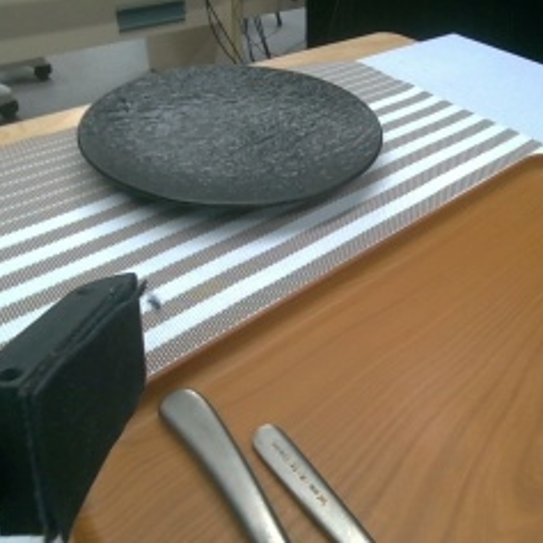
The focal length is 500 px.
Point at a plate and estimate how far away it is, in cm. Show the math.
Position in the image: (209, 136)
Endpoints: (79, 136), (381, 136)
Span in pixels = 381 - 79 = 302 px
Actual span ~ 20.0 cm
Depth = focal length * actual span / span in pixels = 500 * 20.0 / 302 = 33.1 cm
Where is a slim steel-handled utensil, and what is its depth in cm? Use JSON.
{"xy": [287, 461], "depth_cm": 18.3}
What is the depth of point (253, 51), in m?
1.721
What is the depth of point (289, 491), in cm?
17.6
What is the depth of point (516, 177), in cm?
34.7
